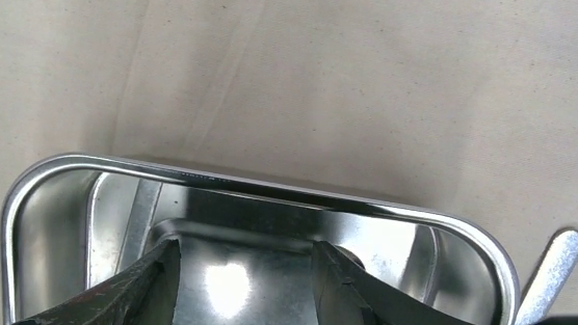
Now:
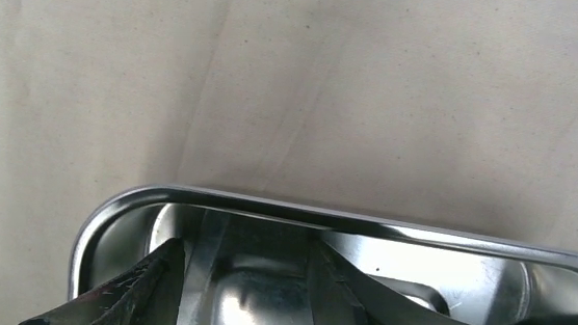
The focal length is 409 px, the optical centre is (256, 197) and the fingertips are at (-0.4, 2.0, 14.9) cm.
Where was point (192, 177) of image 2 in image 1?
[126, 149]
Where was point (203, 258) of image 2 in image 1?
[139, 220]
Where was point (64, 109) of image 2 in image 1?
[6, 87]
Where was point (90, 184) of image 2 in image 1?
[34, 156]
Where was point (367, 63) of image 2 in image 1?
[280, 41]
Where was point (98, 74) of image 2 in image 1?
[35, 53]
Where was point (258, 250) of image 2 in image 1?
[197, 216]
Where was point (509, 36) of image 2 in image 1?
[409, 14]
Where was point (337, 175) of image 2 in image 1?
[258, 147]
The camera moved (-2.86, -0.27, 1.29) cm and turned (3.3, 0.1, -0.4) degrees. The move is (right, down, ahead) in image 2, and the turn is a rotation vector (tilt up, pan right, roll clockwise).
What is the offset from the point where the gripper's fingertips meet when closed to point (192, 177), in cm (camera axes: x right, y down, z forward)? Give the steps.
In image 1: (126, 149)
Lens distortion: small
Without the rotation = (126, 149) rotated by (-3.3, -0.1, 0.4) degrees = (126, 172)
Disparity in x = 126 - 192 = -66 px
Pixels from centre = 126 - 256 = -130 px
Depth = (focal length * move right - pixels from centre * move ahead) / disparity = (409 * (-2.86) - (-130) * 1.29) / (-66) = (-1169.74 - (-167.7)) / (-66) = -1002.04 / (-66) = 15.2 cm
Right of the camera = (x - centre x) * depth / focal length = (192 - 256) * 15.2 / 409 = -2.4 cm
Down from the camera = (y - centre y) * depth / focal length = (177 - 197) * 15.2 / 409 = -0.7 cm
From the fingertips = (right, down, depth) - fingertips = (-2.4, -0.7, 15.2) - (-0.4, 2.0, 14.9) = (-2.0, -2.7, 0.3) cm
Would the fingertips close on that exact spot? no
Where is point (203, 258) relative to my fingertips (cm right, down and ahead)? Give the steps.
In image 1: (139, 220)
Lens distortion: small
Without the rotation = (139, 220) rotated by (-3.3, -0.1, 0.4) degrees = (137, 243)
Disparity in x = 137 - 203 = -66 px
Pixels from centre = 137 - 256 = -119 px
Depth = (focal length * move right - pixels from centre * move ahead) / disparity = (409 * (-2.86) - (-119) * 1.29) / (-66) = (-1169.74 - (-153.51)) / (-66) = -1016.23 / (-66) = 15.4 cm
Right of the camera = (x - centre x) * depth / focal length = (203 - 256) * 15.4 / 409 = -2.0 cm
Down from the camera = (y - centre y) * depth / focal length = (258 - 197) * 15.4 / 409 = 2.3 cm
From the fingertips = (right, down, depth) - fingertips = (-2.0, 2.3, 15.4) - (-0.4, 2.0, 14.9) = (-1.6, 0.3, 0.5) cm
Would the fingertips close on that exact spot? yes
